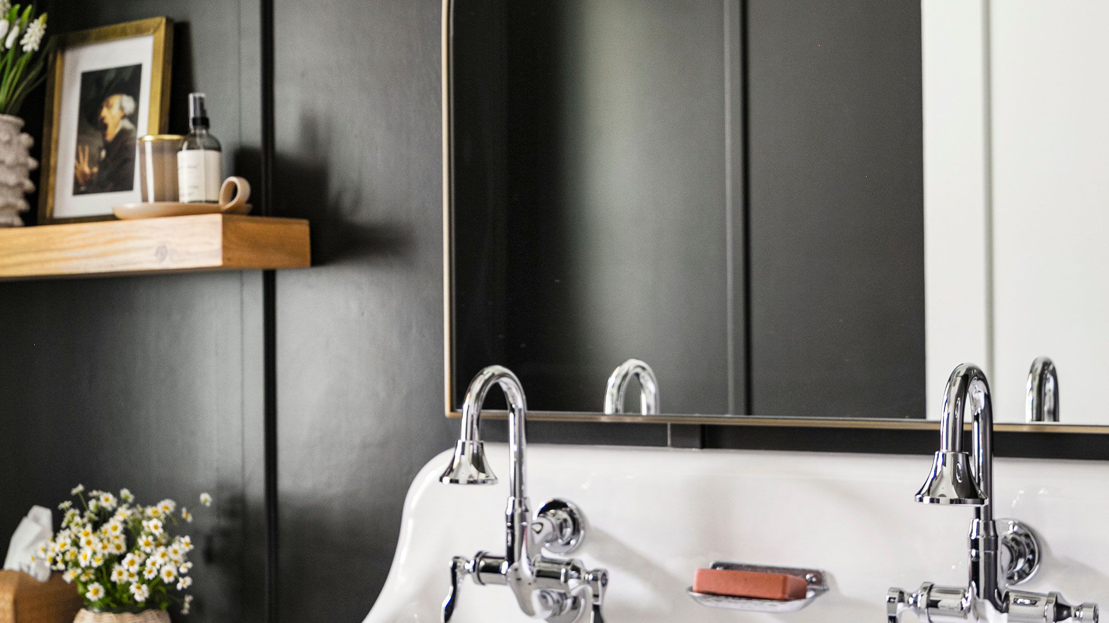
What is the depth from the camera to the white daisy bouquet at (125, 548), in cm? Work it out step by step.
Opposite edges: (40, 546), (192, 546)
Actual span across the view ≈ 18.0 cm
Apparent span = 192 - 40 = 152 px
Focal length ≈ 1420 px
Depth = focal length × actual span / apparent span = 1420 × 18.0 / 152 = 168.2 cm
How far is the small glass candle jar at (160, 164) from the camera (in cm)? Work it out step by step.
Opposite edges: (160, 134), (160, 201)
Actual span across the view ≈ 8.0 cm
Apparent span = 201 - 134 = 67 px
Depth = focal length × actual span / apparent span = 1420 × 8.0 / 67 = 169.6 cm
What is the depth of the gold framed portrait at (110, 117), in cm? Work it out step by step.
Opposite edges: (120, 24), (106, 219)
Actual span across the view ≈ 26.2 cm
Apparent span = √((120 - 106)² + (219 - 24)²) = 196 px
Depth = focal length × actual span / apparent span = 1420 × 26.2 / 196 = 189.8 cm
